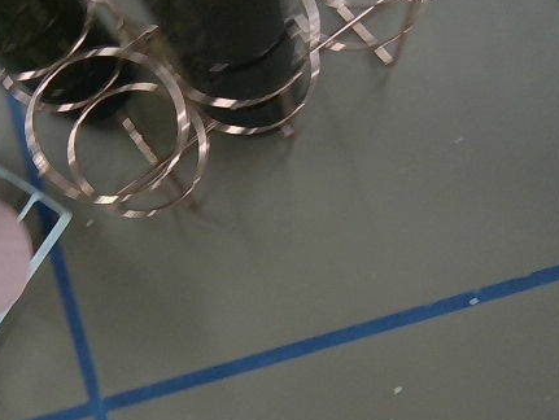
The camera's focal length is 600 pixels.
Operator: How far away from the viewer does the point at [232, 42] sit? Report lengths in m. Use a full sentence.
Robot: Relative to the camera, the point at [232, 42] sits at a depth of 0.280m.
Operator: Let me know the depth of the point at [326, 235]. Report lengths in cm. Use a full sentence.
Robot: The point at [326, 235] appears at a camera distance of 41.7cm.
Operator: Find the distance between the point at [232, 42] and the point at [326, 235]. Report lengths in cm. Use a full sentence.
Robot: Measured in 3D, the distance from the point at [232, 42] to the point at [326, 235] is 17.5cm.
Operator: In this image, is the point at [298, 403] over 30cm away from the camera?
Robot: Yes
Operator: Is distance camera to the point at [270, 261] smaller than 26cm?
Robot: No
